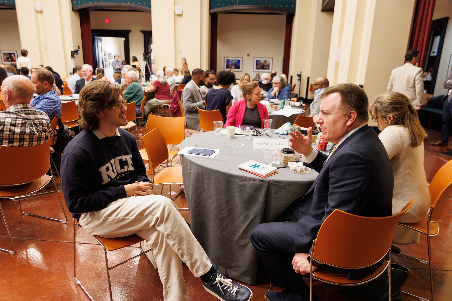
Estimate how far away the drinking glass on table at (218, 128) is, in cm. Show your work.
Edges: (218, 120), (218, 135)
Real span ≈ 15.4 cm
Span in the image = 135 - 120 = 15 px
Focal length ≈ 280 px
Distance from the camera = focal length * real span / span in the image = 280 * 15.4 / 15 = 287.5 cm
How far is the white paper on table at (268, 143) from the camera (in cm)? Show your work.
Edges: (253, 143), (288, 144)
Real span ≈ 32.2 cm
Span in the image = sqrt((288 - 253)^2 + (144 - 143)^2) = 35 px
Distance from the camera = focal length * real span / span in the image = 280 * 32.2 / 35 = 257.6 cm
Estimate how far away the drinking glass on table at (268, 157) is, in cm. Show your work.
Edges: (268, 147), (268, 165)
Real span ≈ 12.8 cm
Span in the image = 165 - 147 = 18 px
Distance from the camera = focal length * real span / span in the image = 280 * 12.8 / 18 = 199.1 cm
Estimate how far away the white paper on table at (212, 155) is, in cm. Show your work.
Edges: (179, 150), (217, 153)
Real span ≈ 31.0 cm
Span in the image = sqrt((217 - 179)^2 + (153 - 150)^2) = 38 px
Distance from the camera = focal length * real span / span in the image = 280 * 31.0 / 38 = 228.4 cm
